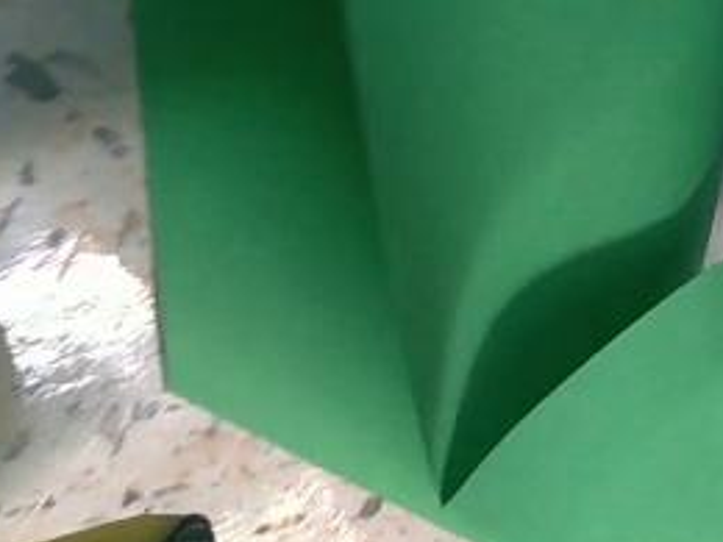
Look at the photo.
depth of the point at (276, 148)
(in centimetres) around 10.6 centimetres
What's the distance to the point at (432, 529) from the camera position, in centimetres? around 15.4 centimetres
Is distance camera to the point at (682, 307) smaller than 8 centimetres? no
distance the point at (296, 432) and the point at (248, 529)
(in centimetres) around 1.3 centimetres
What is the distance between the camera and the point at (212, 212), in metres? around 0.107 metres
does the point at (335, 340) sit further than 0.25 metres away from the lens no
